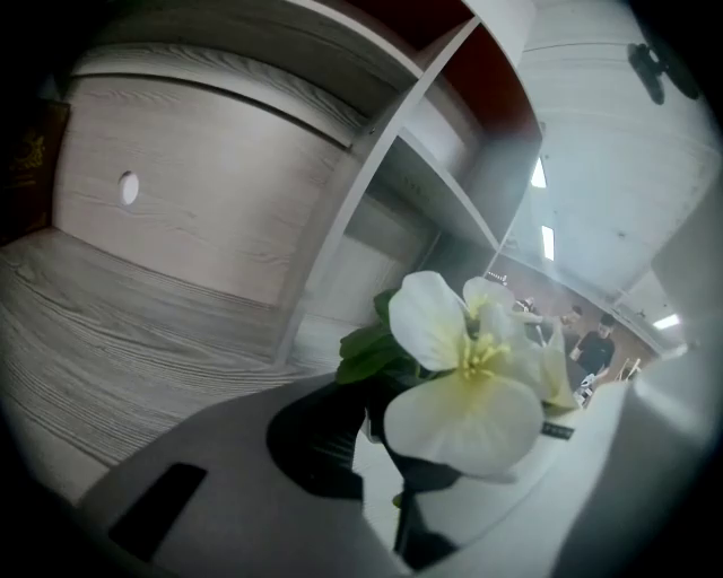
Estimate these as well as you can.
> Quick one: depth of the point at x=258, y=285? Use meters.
0.252
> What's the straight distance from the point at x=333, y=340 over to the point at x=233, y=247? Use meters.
0.219
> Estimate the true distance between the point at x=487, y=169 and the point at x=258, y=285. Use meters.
0.505
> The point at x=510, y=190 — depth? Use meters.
0.232
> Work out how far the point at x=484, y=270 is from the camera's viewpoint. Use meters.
0.256
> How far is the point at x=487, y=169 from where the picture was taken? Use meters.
0.274
